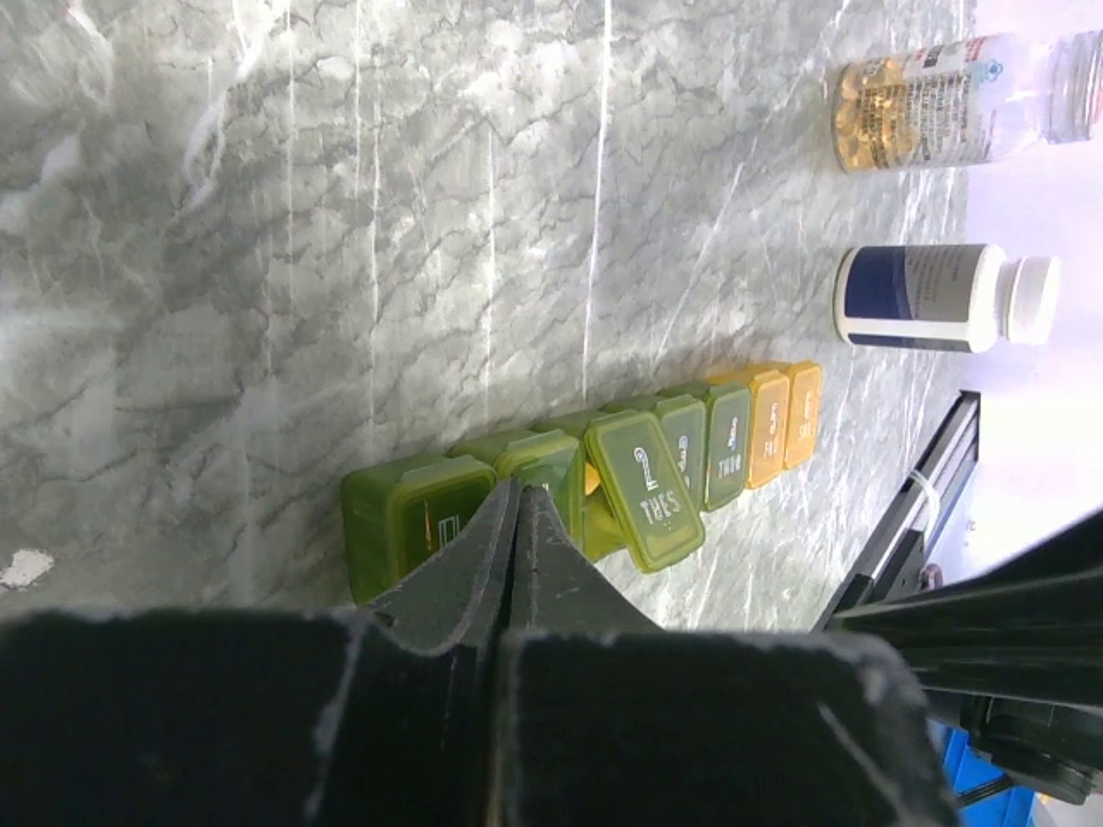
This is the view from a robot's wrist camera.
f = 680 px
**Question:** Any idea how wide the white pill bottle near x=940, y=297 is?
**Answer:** 49 millimetres.

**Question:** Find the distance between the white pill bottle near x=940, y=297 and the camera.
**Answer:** 304 millimetres.

